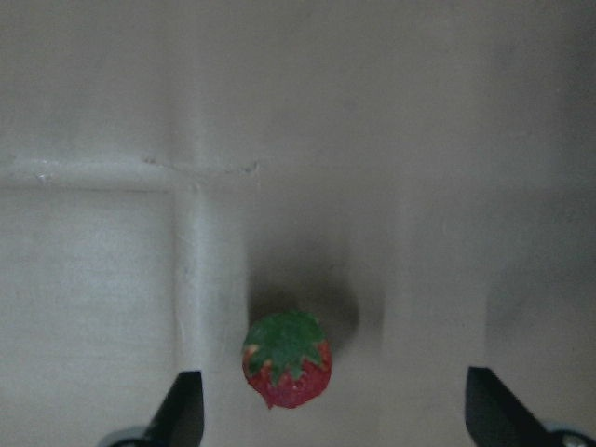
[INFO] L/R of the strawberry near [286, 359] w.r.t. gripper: Left
